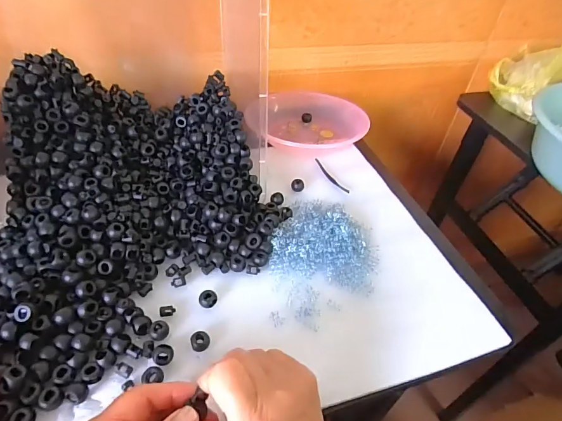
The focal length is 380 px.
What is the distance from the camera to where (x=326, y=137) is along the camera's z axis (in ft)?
1.986

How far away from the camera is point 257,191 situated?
1.481 feet

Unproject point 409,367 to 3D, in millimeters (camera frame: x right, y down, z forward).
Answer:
(119, 146, 351)

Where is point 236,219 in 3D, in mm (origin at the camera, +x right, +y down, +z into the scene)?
(-50, 10, 424)

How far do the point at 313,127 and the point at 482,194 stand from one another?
0.531m

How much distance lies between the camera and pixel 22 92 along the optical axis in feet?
1.392

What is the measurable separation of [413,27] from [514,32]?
0.212m

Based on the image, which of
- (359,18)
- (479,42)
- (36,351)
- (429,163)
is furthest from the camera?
(429,163)

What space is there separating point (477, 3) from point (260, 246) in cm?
59.6

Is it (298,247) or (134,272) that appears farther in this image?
(298,247)

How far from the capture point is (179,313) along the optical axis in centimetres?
37.0

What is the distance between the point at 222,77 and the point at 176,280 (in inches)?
10.94

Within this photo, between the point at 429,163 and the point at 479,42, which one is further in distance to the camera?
the point at 429,163

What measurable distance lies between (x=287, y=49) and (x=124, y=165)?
1.082 feet

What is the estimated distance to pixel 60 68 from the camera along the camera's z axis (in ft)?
1.454

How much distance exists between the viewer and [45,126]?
42.9cm

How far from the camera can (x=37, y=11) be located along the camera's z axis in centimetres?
45.0

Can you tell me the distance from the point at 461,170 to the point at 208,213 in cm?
61.7

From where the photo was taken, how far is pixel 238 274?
16.01 inches

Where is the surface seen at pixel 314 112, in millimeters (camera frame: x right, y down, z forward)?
(59, -172, 663)

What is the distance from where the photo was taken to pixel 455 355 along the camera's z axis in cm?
35.8

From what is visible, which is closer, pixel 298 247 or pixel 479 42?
pixel 298 247

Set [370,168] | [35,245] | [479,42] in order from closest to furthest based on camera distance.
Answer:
1. [35,245]
2. [370,168]
3. [479,42]
